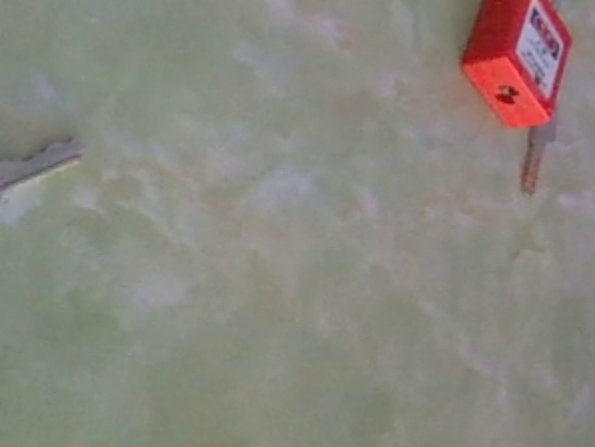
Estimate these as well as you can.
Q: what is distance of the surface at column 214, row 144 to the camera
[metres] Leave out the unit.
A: 0.206
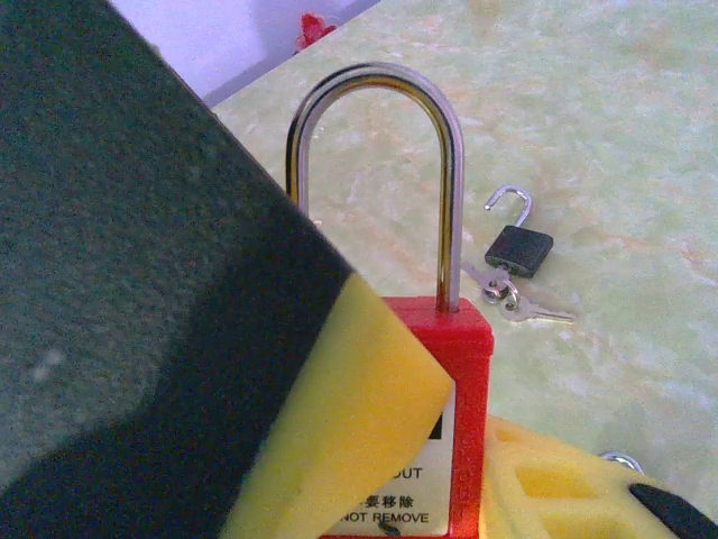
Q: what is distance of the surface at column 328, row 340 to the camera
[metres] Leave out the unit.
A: 0.038
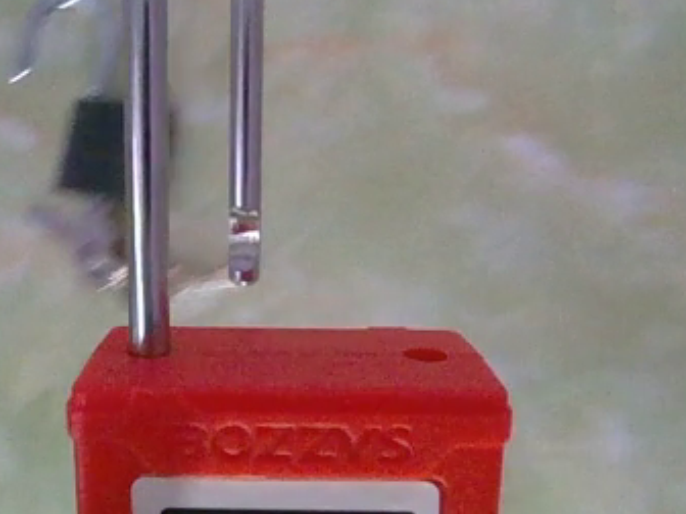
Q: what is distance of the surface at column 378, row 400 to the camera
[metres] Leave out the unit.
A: 0.069
